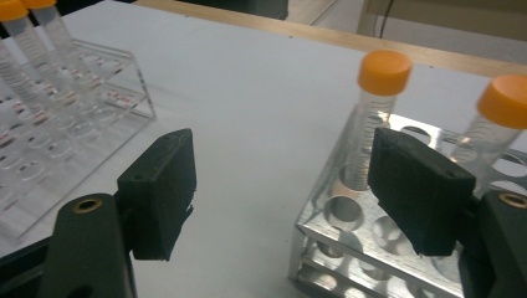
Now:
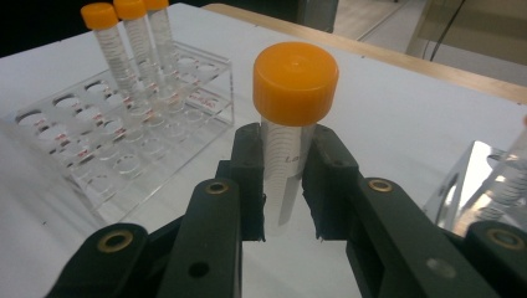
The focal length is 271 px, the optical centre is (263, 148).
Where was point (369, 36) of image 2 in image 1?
[323, 18]
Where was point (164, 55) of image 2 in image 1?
[66, 55]
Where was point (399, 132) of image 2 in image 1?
[318, 106]
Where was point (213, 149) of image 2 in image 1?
[134, 144]
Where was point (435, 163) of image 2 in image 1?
hidden
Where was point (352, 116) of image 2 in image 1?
[274, 95]
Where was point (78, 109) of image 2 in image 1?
out of view
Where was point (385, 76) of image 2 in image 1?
[310, 54]
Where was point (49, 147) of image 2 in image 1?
out of view
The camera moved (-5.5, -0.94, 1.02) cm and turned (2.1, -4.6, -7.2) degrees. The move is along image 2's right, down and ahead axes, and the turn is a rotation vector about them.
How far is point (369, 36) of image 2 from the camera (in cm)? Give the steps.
In image 1: (323, 18)
Lens distortion: small
Corrected for the turn = (323, 18) rotated by (-2.1, 4.6, 7.2) degrees = (361, 37)
Parallax in x = 361 − 369 = -8 px, too small to triangulate
Depth ≈ 217.0 cm
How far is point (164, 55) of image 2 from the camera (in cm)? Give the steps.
In image 1: (66, 55)
Lens distortion: small
Corrected for the turn = (66, 55) rotated by (-2.1, 4.6, 7.2) degrees = (111, 49)
Parallax in x = 111 − 164 = -53 px
Pixels from centre = 111 − 263 = -152 px
Depth = (focal length × move right − pixels from centre × move ahead) / parallax = (271 × (-5.5) − (-152) × 1.02) / (-53) = (-1490.5 − (-155.04)) / (-53) = -1335.46 / (-53) = 25.2 cm
